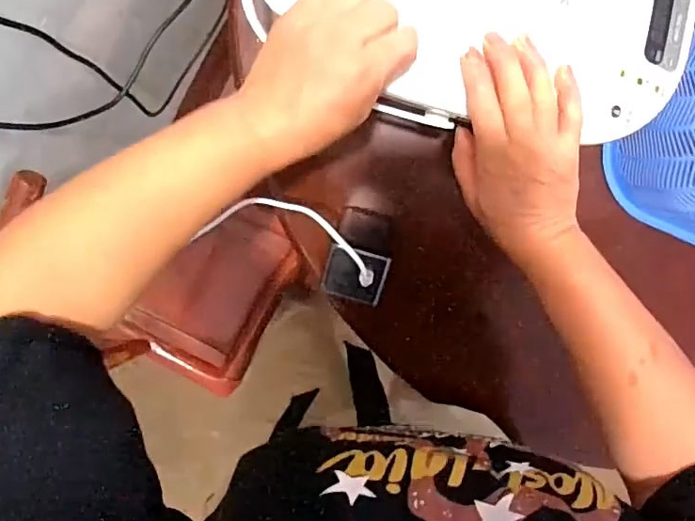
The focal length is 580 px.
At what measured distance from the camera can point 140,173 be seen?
30.0 centimetres

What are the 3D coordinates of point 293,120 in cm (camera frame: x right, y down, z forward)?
(-3.0, -7.9, 32.0)

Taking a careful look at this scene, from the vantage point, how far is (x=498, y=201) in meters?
0.39

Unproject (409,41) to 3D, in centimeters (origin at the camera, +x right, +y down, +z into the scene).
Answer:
(3.6, -12.7, 31.7)

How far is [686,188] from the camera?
1.565ft

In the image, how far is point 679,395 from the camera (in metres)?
0.33

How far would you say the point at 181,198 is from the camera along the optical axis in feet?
1.02

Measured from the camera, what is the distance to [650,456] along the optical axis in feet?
1.04

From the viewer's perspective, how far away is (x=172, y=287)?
0.94m

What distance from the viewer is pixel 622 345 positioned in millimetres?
354

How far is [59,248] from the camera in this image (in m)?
0.28

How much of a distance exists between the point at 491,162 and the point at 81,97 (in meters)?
0.49

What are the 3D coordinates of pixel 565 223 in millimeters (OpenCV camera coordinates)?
(154, -27, 389)
